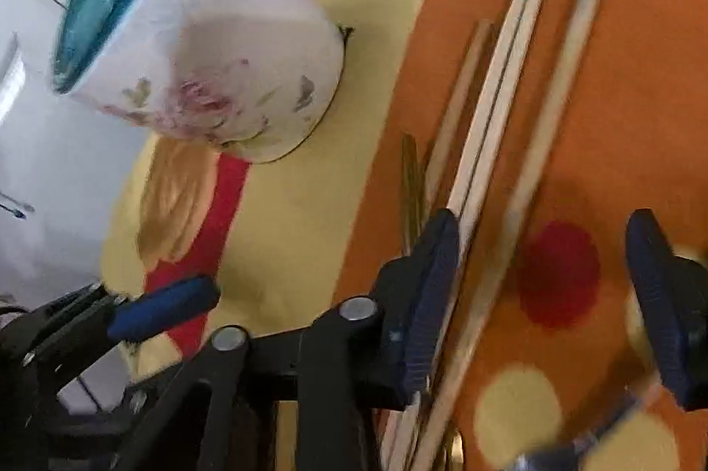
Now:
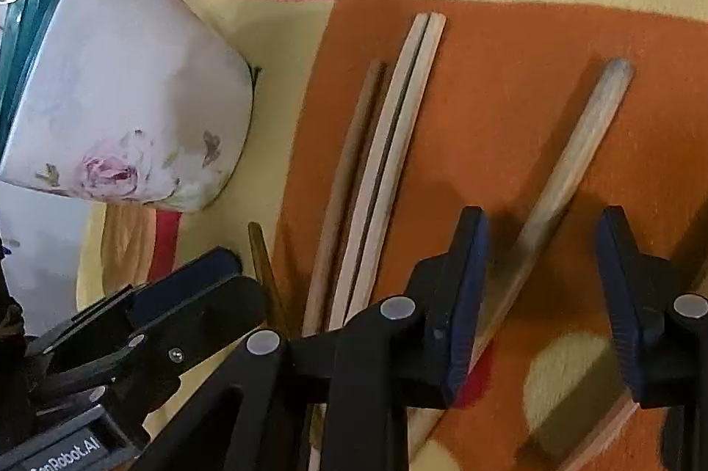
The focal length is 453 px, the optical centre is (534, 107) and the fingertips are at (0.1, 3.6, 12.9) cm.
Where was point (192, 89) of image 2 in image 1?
[296, 30]
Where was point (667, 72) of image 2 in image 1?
out of view
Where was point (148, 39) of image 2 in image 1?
out of view
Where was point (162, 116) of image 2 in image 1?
[267, 50]
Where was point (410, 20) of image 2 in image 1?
out of view
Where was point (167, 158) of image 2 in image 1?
[263, 95]
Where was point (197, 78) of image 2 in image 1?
[301, 21]
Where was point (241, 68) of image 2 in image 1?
[333, 26]
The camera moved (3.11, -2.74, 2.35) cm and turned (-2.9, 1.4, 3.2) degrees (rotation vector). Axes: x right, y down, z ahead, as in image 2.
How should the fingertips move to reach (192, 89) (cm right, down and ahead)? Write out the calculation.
In image 1: (296, 30)
Lens distortion: too large to triangulate
Depth by eye ≈ 14.7 cm
Right of the camera ≈ -14.0 cm
Down from the camera ≈ -0.8 cm
Offset = (right, down, depth) - fingertips = (-14.0, -0.8, 14.7) - (0.1, 3.6, 12.9) = (-14.1, -4.4, 1.8) cm
Between the fingers? no
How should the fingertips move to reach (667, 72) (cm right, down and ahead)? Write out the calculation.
In image 1: out of view, so can't triangulate
Depth by eye ≈ 13.6 cm
Right of the camera = (x - centre x) · depth / focal length = (667 - 534) · 13.6 / 453 = 4.0 cm
Down from the camera = (y - centre y) · depth / focal length = (72 - 107) · 13.6 / 453 = -1.1 cm
Offset = (right, down, depth) - fingertips = (4.0, -1.1, 13.6) - (0.1, 3.6, 12.9) = (3.9, -4.7, 0.7) cm
Between the fingers? no
